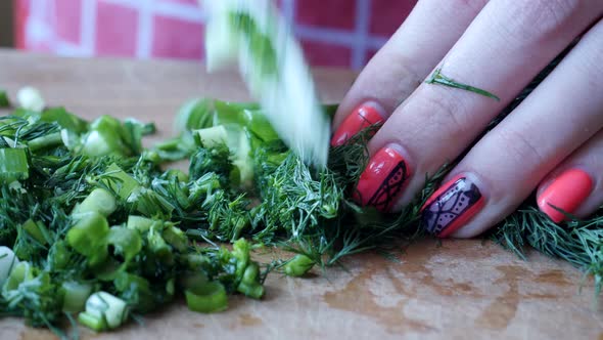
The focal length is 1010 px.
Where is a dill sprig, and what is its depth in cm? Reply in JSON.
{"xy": [456, 84], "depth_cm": 28.0}
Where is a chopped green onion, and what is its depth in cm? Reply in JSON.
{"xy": [90, 237], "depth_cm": 24.1}
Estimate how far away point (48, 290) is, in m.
0.234
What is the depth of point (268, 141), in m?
0.296
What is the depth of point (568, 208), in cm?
27.1
